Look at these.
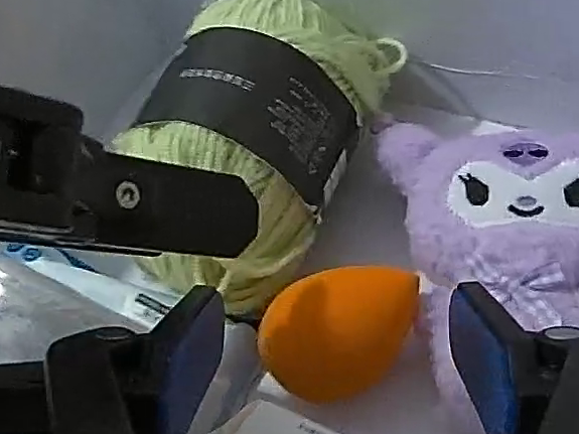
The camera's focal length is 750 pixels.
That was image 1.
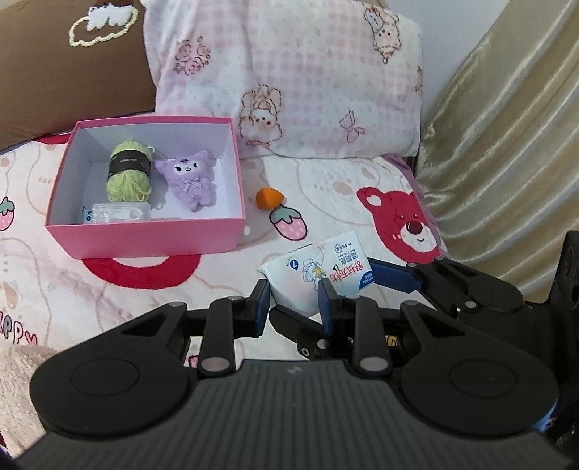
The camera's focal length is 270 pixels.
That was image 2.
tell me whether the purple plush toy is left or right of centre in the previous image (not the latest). Right.
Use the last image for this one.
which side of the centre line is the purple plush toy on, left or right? Left.
